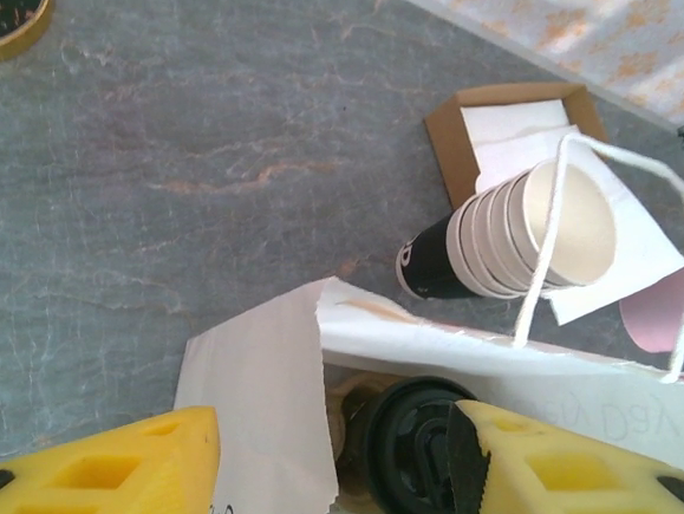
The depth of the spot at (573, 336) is 55 centimetres.
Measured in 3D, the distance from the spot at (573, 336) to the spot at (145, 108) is 51 centimetres.
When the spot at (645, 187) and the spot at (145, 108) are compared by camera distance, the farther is the spot at (645, 187).
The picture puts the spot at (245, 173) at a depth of 41 centimetres.
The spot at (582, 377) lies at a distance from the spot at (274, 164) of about 30 centimetres.
